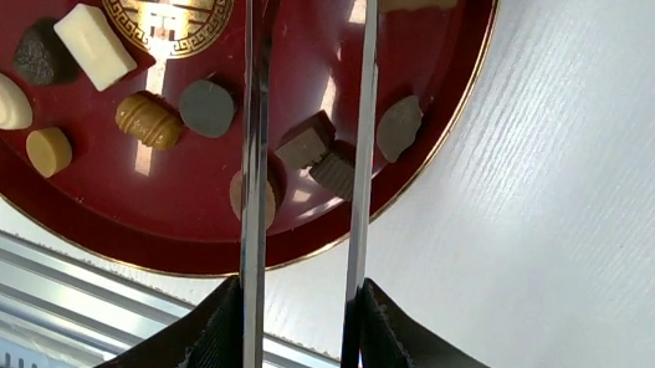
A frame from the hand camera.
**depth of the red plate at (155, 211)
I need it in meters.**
0.288 meters

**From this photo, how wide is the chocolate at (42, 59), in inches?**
1.1 inches

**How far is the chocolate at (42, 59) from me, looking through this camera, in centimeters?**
24.2 centimeters

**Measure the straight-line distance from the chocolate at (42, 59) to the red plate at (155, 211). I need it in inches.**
3.9 inches

